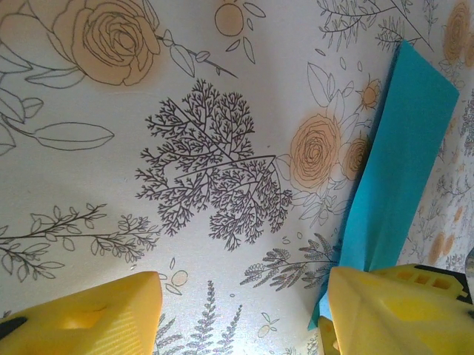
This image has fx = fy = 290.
Measured from the fingertips in the gripper frame, the teal paper sheet at 422,99 lies 5 inches right, 1 inch up and 5 inches forward.
